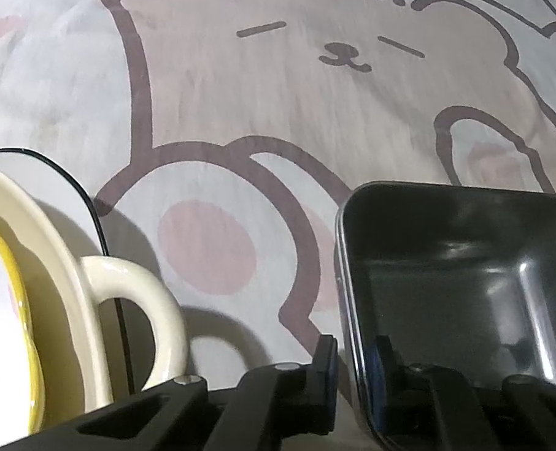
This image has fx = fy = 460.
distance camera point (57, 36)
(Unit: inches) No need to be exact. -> 10
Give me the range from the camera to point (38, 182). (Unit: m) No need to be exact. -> 0.16
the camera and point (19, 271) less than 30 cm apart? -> yes
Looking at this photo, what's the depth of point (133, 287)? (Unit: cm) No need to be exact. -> 12
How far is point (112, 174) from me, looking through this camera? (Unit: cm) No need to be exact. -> 22
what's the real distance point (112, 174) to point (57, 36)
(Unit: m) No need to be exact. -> 0.12
